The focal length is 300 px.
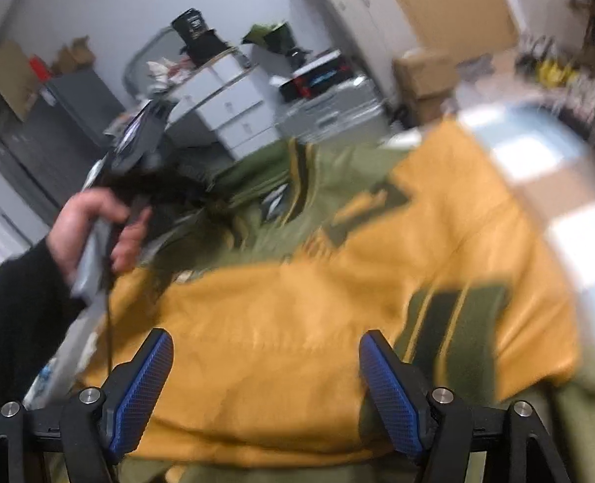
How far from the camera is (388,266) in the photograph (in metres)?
0.181

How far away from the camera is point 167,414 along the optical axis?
17.5 cm

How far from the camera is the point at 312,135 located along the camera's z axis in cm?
120.2

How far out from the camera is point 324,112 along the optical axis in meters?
1.127

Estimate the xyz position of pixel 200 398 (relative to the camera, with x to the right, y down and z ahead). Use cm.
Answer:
(-6.3, 10.6, 17.7)

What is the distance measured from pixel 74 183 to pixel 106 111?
1.793 ft

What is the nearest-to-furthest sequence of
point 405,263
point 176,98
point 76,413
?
point 76,413 < point 405,263 < point 176,98

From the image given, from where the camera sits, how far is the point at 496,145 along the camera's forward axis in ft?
0.827

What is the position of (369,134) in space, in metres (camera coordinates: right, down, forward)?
(0.298, -0.432, 1.165)

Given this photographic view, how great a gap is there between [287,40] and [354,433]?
1641 millimetres

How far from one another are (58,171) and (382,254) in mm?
2265

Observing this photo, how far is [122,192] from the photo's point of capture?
223 millimetres

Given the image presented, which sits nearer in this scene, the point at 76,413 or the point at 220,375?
the point at 76,413

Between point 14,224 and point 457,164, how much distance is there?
3222 mm

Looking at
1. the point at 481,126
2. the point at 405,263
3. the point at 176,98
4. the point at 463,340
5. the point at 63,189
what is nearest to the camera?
the point at 463,340

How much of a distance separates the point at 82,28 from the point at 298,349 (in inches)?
93.08

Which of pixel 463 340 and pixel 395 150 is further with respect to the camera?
pixel 395 150

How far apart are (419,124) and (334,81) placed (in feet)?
1.218

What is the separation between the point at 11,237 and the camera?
6.411 feet

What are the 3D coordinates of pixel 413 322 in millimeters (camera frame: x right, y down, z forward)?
(57, 39, 137)

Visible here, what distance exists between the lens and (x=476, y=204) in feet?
0.555

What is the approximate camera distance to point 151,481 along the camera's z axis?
5.66 inches

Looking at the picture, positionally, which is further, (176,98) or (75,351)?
(176,98)
